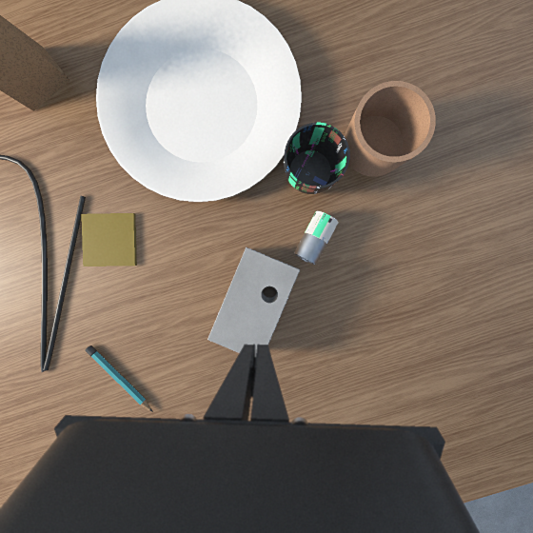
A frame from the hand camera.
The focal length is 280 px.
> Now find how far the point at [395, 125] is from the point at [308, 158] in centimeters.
About 10 cm
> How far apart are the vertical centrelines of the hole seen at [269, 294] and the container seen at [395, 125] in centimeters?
About 19 cm
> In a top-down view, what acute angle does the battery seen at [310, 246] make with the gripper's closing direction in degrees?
About 63°
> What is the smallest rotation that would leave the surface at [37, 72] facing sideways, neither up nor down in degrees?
About 0°
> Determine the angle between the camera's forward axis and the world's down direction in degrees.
About 2°
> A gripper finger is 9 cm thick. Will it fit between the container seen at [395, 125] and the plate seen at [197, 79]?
No
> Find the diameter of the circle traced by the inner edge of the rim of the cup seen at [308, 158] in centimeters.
About 6 cm
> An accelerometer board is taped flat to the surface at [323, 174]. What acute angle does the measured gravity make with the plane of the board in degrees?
About 90°
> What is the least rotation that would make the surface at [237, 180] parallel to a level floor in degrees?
About 17°
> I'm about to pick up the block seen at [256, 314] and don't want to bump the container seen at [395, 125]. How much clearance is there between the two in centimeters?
About 12 cm
